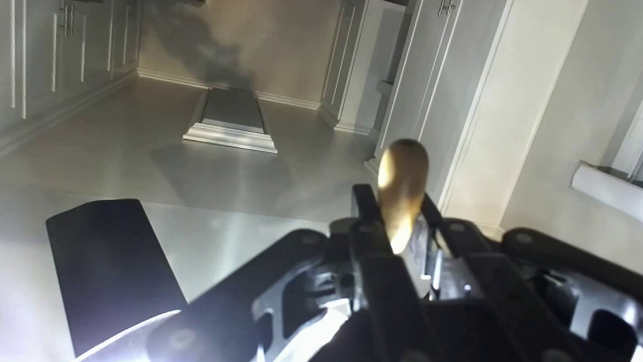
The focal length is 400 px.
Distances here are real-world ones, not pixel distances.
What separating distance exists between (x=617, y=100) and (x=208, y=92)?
2.890 meters

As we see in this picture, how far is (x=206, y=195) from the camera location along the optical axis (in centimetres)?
152.3

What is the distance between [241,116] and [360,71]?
1.160 metres

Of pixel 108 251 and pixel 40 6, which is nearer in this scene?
pixel 108 251

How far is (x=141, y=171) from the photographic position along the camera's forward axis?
1.640 meters

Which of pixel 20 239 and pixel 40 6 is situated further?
pixel 40 6

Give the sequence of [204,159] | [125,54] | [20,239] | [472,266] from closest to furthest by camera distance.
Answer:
1. [472,266]
2. [20,239]
3. [204,159]
4. [125,54]

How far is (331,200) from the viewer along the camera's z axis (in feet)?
5.690

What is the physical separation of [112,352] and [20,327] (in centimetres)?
64.4

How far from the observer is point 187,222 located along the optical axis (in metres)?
1.257

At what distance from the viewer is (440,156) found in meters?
1.738

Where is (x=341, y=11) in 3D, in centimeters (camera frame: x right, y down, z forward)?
(19.5, -165.8, 390.7)

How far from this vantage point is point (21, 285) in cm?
88.2

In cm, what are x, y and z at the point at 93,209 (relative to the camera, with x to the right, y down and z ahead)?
(-40.0, 4.9, 70.6)

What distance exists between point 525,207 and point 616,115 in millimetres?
474

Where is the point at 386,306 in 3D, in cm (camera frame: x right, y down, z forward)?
(1.4, 2.7, 8.6)

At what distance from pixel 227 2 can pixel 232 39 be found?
1.104 ft

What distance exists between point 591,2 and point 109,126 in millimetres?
2273

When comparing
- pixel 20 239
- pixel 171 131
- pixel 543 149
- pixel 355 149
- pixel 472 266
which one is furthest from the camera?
pixel 355 149

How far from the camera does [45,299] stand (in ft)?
2.812

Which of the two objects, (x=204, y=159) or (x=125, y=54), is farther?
(x=125, y=54)

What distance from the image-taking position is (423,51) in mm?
2115

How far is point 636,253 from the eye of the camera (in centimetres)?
129.9
